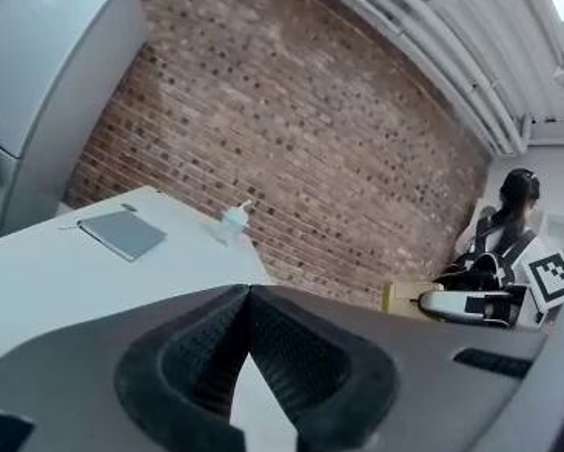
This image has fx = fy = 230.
Input: From where the camera is, is the surface at (213,258) the more distant one compared to the surface at (170,168)? Reply YES or NO.
Output: NO
Input: Are the camera and the surface at (250,134) less than 280 centimetres apart? Reply YES or NO.
Output: YES
Input: Estimate the distance between the camera and the surface at (71,121). Round it. Don't use digits.
Output: seventy centimetres
Input: Is the surface at (242,70) in front of the surface at (355,118), as seen from the camera? Reply YES or NO.
Output: YES
Input: Straight-line distance, the surface at (233,150) to the surface at (213,258)? Round it. Don't use digits.
Output: eighty-one centimetres
Input: Compute the depth of the surface at (233,150) in camera coordinates. Round it. Don't use digits.
Output: one hundred thirty-one centimetres
